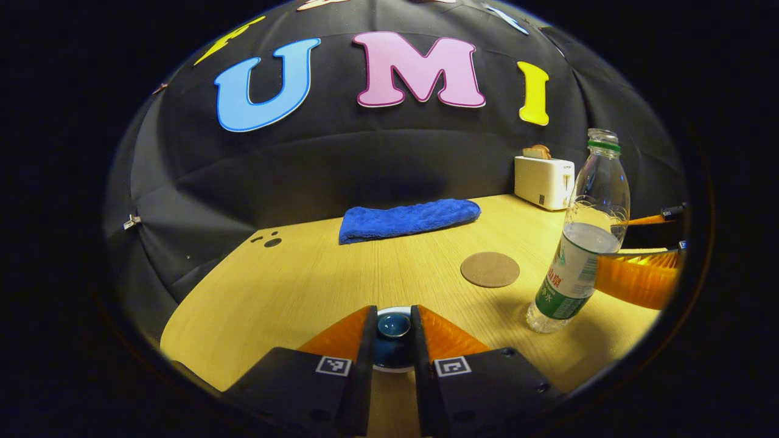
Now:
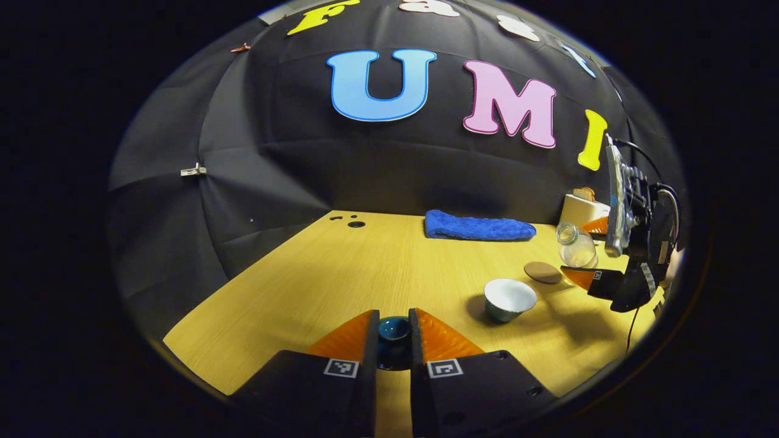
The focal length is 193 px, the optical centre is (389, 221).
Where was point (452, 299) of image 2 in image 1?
hidden
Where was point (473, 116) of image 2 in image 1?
[369, 90]
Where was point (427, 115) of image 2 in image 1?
[316, 105]
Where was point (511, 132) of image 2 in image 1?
[422, 98]
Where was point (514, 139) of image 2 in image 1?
[429, 104]
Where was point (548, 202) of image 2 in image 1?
[495, 169]
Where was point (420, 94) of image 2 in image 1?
[303, 84]
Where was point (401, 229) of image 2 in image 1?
[316, 239]
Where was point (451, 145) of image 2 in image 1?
[350, 129]
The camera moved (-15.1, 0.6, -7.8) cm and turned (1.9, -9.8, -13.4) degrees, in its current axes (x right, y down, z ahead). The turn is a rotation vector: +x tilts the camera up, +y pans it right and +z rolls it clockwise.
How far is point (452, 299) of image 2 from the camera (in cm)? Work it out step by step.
In image 1: hidden, so can't triangulate
Depth ≈ 26.6 cm
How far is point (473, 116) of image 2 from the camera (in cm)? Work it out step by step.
In image 1: (369, 90)
Lens distortion: too large to triangulate
Depth ≈ 46.1 cm
